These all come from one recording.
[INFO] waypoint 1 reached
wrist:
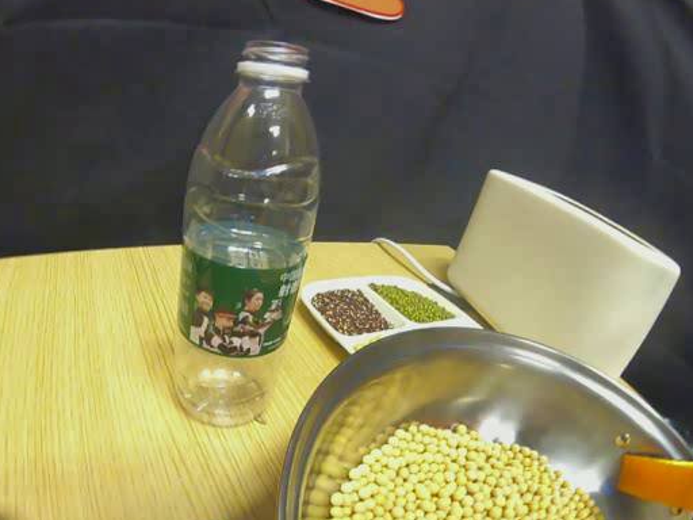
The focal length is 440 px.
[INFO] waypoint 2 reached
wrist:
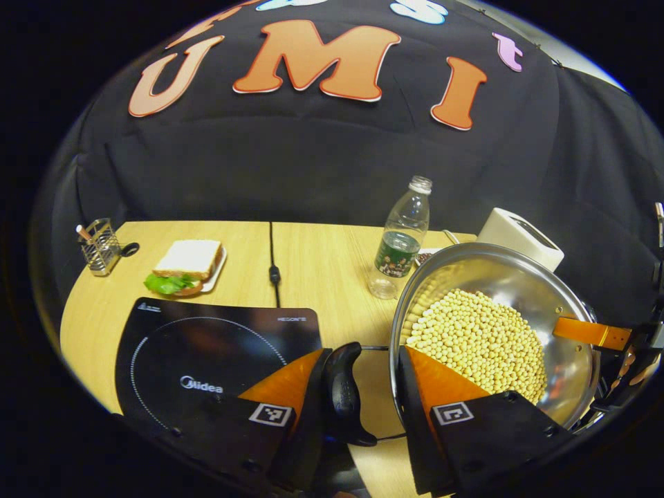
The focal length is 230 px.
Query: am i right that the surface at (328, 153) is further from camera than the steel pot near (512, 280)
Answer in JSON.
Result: {"result": true}
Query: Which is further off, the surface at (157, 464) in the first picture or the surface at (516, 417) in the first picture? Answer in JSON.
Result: {"result": "surface at (516, 417) in the first picture"}
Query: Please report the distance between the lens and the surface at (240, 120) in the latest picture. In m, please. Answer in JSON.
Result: {"result_m": 0.348}
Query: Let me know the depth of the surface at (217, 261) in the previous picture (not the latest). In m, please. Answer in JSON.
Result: {"result_m": 0.193}
